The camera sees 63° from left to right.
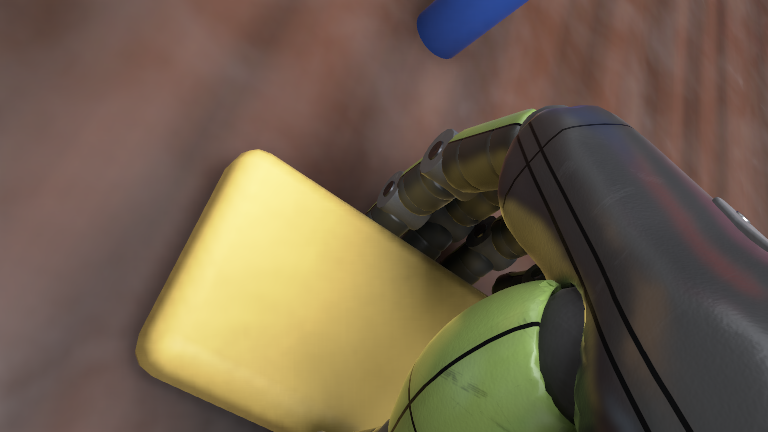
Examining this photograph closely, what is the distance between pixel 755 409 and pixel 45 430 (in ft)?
0.477

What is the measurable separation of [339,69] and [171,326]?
12.4 cm

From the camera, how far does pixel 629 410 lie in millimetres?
77

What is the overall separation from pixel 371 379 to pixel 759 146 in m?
0.409

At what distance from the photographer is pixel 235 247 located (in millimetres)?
164

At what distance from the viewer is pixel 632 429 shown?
0.249ft

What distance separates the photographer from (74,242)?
163mm

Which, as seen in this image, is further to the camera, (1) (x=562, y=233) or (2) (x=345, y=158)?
(2) (x=345, y=158)

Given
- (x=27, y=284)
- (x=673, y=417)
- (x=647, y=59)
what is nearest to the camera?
(x=673, y=417)

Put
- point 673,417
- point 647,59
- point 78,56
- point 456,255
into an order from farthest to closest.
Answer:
point 647,59, point 456,255, point 78,56, point 673,417

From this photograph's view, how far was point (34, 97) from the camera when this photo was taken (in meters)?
0.168

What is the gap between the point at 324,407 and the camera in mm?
164

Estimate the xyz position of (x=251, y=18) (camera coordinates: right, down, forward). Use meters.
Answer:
(-0.046, -0.069, 0.219)

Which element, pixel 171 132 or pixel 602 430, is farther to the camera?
pixel 171 132

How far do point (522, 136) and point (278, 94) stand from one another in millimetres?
108

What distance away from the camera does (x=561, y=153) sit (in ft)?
0.391

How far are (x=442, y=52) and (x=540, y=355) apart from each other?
0.647 feet

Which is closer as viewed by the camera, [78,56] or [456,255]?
[78,56]

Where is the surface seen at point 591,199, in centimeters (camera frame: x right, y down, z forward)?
(3.5, -0.3, 10.5)

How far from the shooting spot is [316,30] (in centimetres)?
23.6

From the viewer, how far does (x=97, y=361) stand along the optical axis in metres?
0.157

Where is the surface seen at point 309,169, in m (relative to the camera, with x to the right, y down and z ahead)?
(-0.025, -0.016, 0.214)

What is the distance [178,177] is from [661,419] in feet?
0.490
